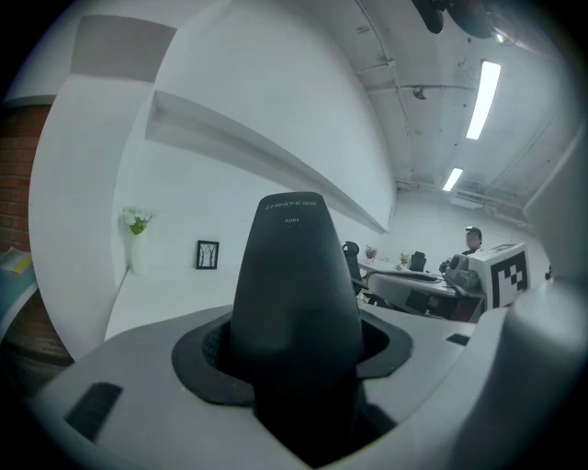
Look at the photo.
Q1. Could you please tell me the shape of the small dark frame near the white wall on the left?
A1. An upright rectangle

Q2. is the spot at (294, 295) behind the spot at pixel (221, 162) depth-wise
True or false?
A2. false

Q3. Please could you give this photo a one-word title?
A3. Workspace

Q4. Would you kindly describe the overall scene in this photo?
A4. This is a wide fisheye view of a bright indoor room with white walls and long ceiling lights. A dark, tapered device stands in the foreground, with a vase of white flowers and a small frame behind it to the left. On the right, a person can be seen in the background near desks, along with a box bearing a black-and-white square marker.

